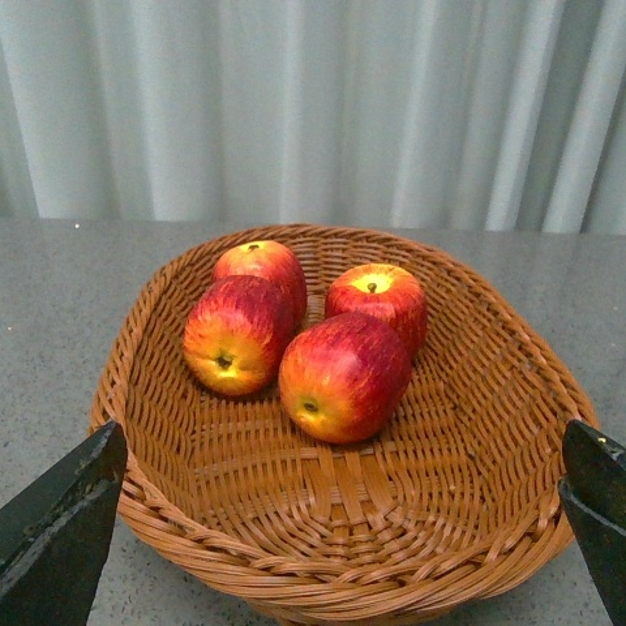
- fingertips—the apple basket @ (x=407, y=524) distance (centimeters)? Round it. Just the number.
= 17
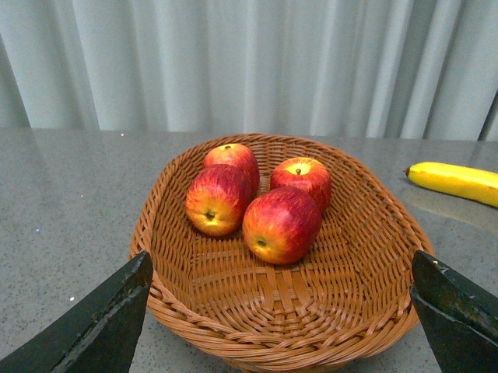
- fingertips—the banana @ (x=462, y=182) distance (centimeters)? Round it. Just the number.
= 43
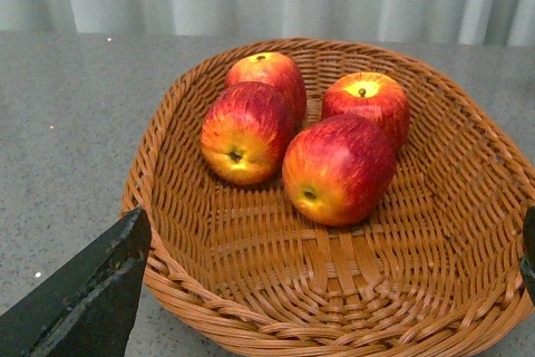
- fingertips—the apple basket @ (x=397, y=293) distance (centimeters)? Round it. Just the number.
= 17
